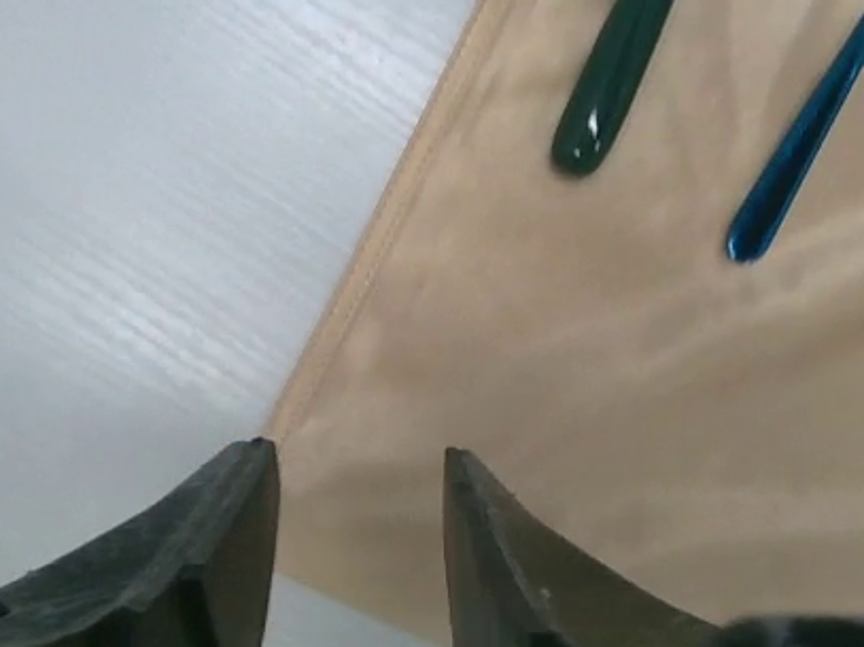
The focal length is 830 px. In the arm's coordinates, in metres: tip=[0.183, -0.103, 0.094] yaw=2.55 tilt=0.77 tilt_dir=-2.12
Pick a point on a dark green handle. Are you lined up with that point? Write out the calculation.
Dark green handle: at (610, 83)
Spot straight below the gripper: (383, 390)
Error right in the picture ≈ 0.059 m
Error up in the picture ≈ 0.081 m
Picture right, in the arm's axes = (cos(yaw), sin(yaw)) = (cos(2.55), sin(2.55)) = (-0.830, 0.558)
Picture up, in the arm's axes = (-sin(yaw), cos(yaw)) = (-0.558, -0.830)
Move = error right × picture right + error up × picture up = 0.059 × (-0.830, 0.558) + 0.081 × (-0.558, -0.830) = (-0.094, -0.034) m
Goal = tip + move = (0.183, -0.103) + (-0.094, -0.034) = (0.089, -0.137) m
Length of the move = √((-0.094)² + (-0.034)²) = 0.100 m
Lined up (within 0.02 m)? 0.100 ≥ 0.02, so no
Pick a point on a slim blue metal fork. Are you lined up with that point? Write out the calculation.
Slim blue metal fork: at (761, 217)
Spot straight below the gripper: (383, 390)
Error right in the picture ≈ 0.099 m
Error up in the picture ≈ 0.048 m
Picture right, in the arm's axes = (cos(yaw), sin(yaw)) = (cos(2.55), sin(2.55)) = (-0.830, 0.558)
Picture up, in the arm's axes = (-sin(yaw), cos(yaw)) = (-0.558, -0.830)
Move = error right × picture right + error up × picture up = 0.099 × (-0.830, 0.558) + 0.048 × (-0.558, -0.830) = (-0.109, 0.015) m
Goal = tip + move = (0.183, -0.103) + (-0.109, 0.015) = (0.074, -0.088) m
Length of the move = √((-0.109)² + 0.015²) = 0.110 m
Lined up (within 0.02 m)? 0.110 ≥ 0.02, so no
